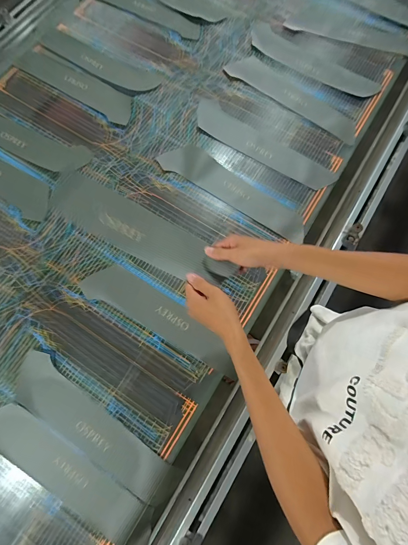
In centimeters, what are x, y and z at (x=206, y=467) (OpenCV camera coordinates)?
(0.4, 41.9, 57.3)

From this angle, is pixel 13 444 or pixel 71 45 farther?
pixel 71 45

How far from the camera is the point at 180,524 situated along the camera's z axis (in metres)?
0.542

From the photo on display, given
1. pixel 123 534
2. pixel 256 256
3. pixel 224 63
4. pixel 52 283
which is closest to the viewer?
pixel 256 256

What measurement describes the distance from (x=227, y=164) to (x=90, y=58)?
609 millimetres

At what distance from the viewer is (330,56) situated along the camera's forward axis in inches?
35.00

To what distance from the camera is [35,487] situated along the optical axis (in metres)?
0.572

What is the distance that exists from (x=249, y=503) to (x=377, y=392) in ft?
3.931

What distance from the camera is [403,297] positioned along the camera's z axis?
0.397 meters

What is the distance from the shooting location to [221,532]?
1.050 m

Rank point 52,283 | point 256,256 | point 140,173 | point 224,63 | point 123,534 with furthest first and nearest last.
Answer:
point 224,63, point 140,173, point 52,283, point 123,534, point 256,256

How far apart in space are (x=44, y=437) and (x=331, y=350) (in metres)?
0.633

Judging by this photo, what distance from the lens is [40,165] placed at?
0.773 metres

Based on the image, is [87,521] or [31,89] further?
[31,89]

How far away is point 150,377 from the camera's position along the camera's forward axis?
24.67 inches

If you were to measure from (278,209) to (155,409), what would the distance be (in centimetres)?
59.7

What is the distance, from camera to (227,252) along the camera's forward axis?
468 millimetres

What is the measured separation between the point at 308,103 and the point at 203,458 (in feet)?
3.372

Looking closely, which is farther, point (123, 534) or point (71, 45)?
point (71, 45)

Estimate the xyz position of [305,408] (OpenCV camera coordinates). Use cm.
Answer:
(15.4, 20.7, 40.6)

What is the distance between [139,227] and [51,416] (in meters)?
0.482

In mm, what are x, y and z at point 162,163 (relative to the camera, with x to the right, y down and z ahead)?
(-122, -318, 775)

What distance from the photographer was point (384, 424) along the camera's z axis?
0.277 metres
